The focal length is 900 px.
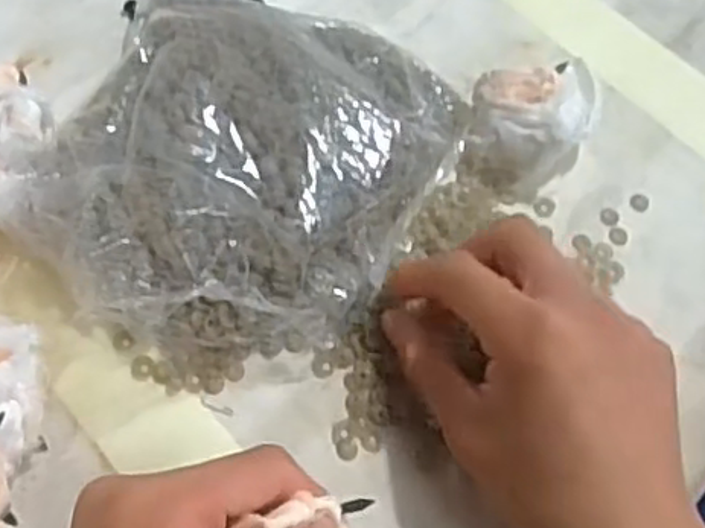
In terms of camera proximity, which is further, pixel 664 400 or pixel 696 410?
pixel 696 410

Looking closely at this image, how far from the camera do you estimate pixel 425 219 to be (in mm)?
423

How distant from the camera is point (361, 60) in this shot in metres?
0.431

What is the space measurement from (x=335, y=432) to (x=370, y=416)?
0.63 inches

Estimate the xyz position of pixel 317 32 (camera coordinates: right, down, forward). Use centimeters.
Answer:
(-1.7, -11.2, 42.9)

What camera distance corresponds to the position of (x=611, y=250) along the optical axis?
43.2 centimetres

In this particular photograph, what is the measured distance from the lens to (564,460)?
0.314 meters

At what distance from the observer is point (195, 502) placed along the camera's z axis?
0.275 m

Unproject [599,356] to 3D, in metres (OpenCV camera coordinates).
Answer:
(0.081, 0.030, 0.320)

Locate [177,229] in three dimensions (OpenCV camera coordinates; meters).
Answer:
(-0.074, -0.015, 0.374)

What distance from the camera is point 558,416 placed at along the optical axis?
31.3 cm

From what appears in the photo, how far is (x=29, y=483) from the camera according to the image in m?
0.353

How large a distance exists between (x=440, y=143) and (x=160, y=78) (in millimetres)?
131

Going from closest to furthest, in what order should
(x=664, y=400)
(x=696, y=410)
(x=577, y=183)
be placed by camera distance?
(x=664, y=400)
(x=696, y=410)
(x=577, y=183)

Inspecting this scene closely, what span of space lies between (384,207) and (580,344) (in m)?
0.117

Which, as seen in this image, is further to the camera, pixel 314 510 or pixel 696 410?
pixel 696 410

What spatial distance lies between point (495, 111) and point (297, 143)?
99 millimetres

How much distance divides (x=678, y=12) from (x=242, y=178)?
27.1 centimetres

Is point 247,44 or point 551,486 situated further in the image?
point 247,44

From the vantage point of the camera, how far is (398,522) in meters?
0.368

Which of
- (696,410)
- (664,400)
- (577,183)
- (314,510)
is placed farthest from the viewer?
(577,183)

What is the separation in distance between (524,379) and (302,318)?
9.8cm

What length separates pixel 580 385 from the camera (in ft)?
1.029
